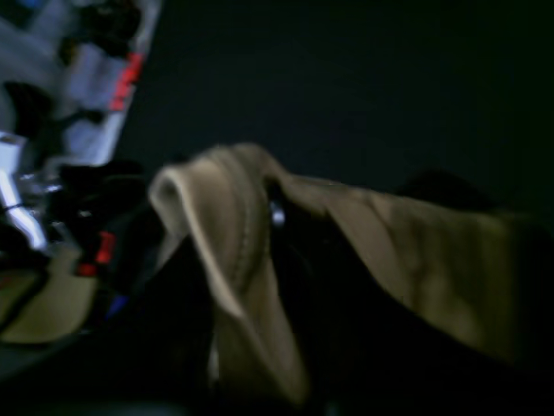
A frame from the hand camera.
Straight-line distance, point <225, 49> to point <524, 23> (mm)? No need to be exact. 289
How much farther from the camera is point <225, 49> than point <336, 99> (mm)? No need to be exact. 115
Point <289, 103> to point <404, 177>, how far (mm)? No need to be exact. 131
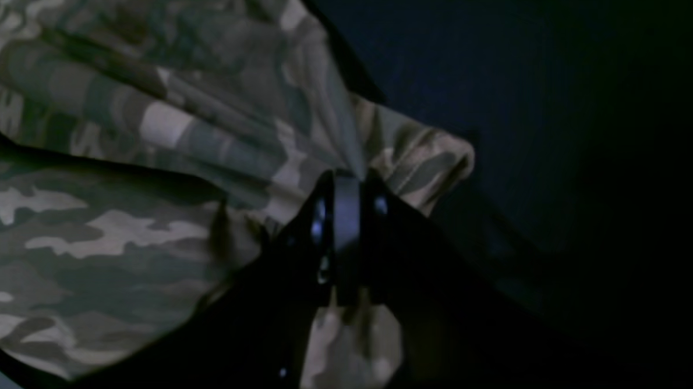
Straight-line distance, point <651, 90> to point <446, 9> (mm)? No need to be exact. 135
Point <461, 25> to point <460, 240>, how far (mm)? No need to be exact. 125
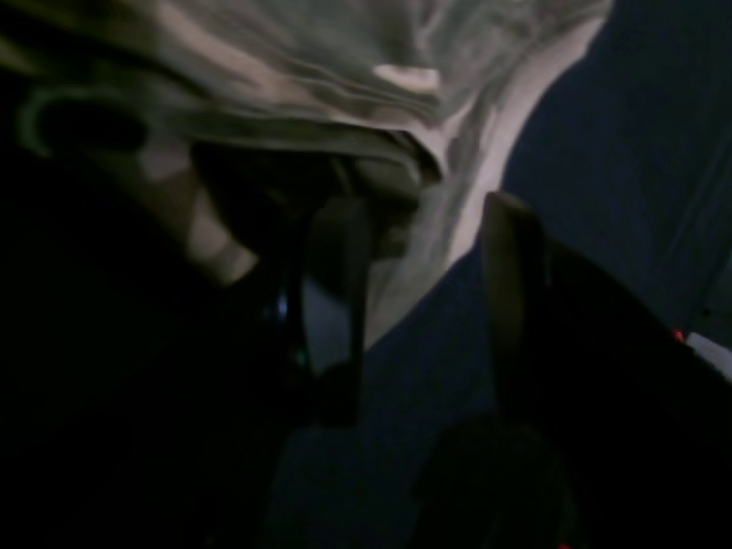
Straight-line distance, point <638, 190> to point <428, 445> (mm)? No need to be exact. 218
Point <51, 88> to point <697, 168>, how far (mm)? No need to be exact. 428
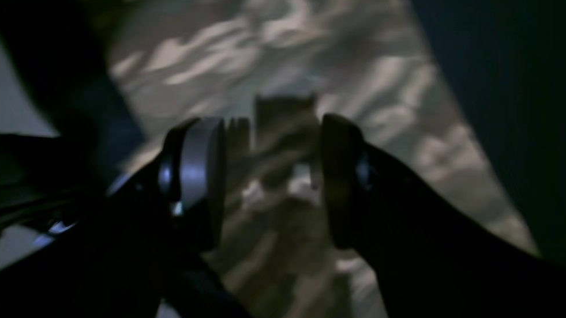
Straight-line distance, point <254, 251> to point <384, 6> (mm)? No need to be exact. 157
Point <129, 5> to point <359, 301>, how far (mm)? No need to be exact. 209
